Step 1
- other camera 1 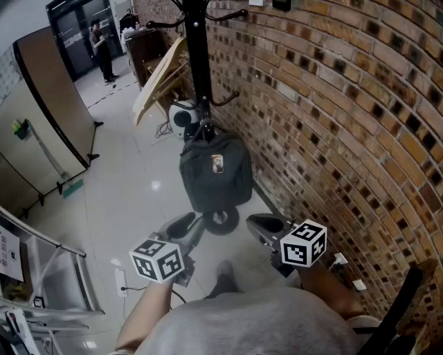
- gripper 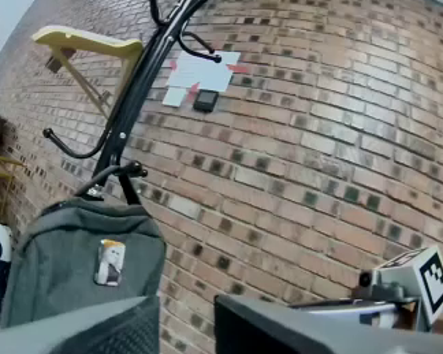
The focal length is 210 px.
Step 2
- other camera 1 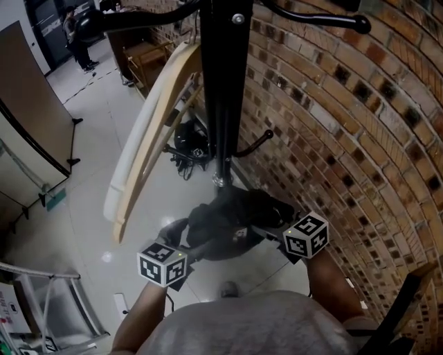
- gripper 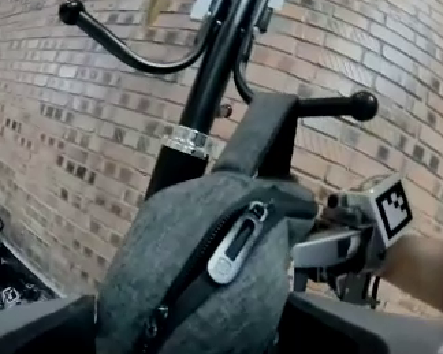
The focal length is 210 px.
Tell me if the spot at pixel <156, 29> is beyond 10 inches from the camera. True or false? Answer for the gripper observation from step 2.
True.
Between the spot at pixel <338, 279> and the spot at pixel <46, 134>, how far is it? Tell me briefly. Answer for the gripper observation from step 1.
~33.3 inches
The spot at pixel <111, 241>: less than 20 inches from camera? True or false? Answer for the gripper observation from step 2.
False.
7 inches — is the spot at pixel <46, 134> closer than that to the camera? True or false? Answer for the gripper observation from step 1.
False.
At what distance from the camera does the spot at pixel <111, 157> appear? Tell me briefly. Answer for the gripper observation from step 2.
Roughly 25.4 inches from the viewpoint.
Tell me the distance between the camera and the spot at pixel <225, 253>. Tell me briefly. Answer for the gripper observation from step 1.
That's 25.9 inches.
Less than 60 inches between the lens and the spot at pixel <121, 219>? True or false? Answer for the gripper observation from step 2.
True.
